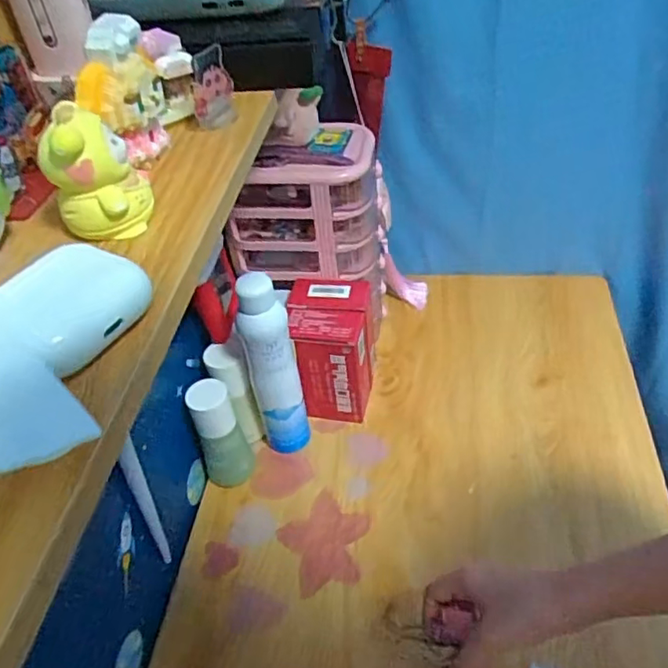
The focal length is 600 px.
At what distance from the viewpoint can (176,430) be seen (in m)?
0.699

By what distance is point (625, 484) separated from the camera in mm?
674

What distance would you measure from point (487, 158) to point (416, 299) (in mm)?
232

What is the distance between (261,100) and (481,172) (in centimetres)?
60.3

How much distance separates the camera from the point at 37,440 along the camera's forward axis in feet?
0.527

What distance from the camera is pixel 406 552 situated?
63.5 cm

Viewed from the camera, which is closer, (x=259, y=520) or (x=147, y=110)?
(x=147, y=110)

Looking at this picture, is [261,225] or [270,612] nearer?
[270,612]

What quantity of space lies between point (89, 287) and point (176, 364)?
0.497 m

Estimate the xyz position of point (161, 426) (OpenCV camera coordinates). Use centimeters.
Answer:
(-19.7, 10.6, 68.8)

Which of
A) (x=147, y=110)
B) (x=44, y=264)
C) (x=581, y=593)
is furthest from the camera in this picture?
(x=581, y=593)

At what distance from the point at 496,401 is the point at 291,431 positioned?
268mm

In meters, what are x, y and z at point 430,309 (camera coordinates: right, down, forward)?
(0.147, -0.038, 0.919)

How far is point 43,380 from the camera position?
17.6 centimetres

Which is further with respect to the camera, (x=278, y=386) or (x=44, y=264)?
(x=278, y=386)

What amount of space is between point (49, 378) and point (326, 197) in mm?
547

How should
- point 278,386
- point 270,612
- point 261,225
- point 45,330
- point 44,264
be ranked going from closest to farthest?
point 45,330 < point 44,264 < point 270,612 < point 278,386 < point 261,225

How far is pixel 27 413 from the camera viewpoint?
167mm

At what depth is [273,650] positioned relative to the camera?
0.572 meters

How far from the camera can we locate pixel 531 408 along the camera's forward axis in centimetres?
75.6

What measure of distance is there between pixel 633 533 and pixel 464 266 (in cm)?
57.1

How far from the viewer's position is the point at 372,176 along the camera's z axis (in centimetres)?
73.2

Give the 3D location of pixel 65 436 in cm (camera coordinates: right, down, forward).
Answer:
(-7.3, 2.8, 16.3)
